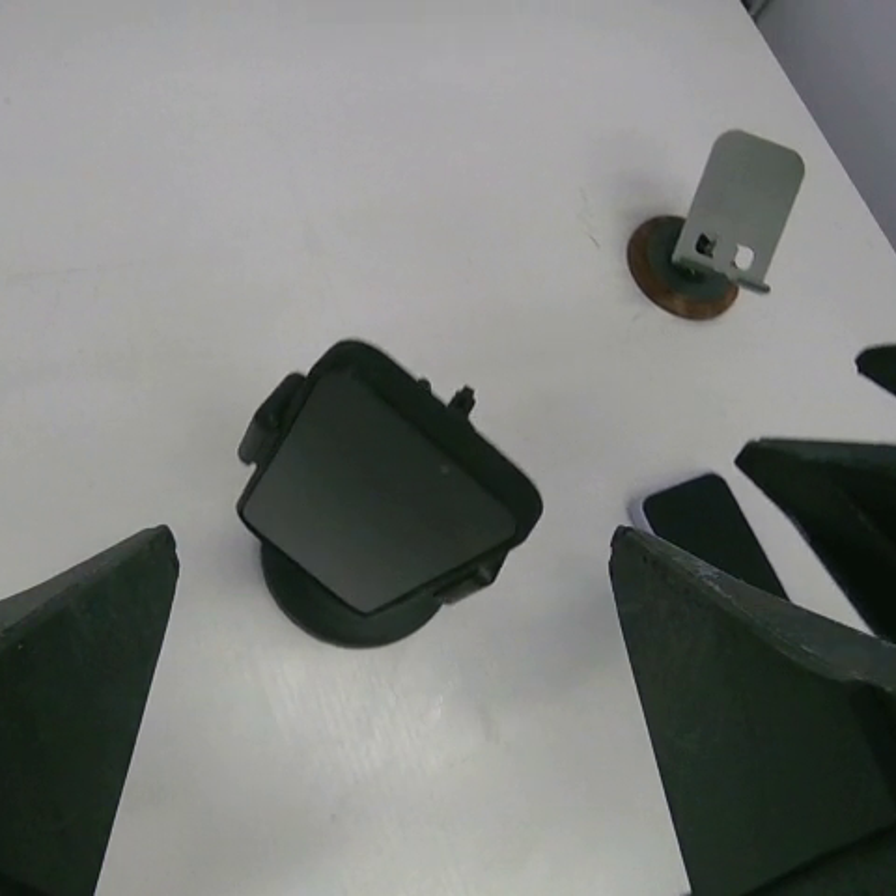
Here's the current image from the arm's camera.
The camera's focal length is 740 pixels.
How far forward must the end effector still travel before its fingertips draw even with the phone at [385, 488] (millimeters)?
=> Estimated 57 millimeters.
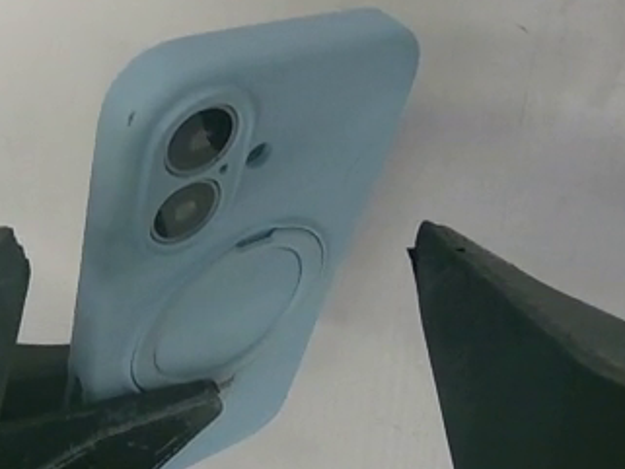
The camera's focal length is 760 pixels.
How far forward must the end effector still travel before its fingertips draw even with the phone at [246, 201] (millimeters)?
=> Estimated 12 millimeters.
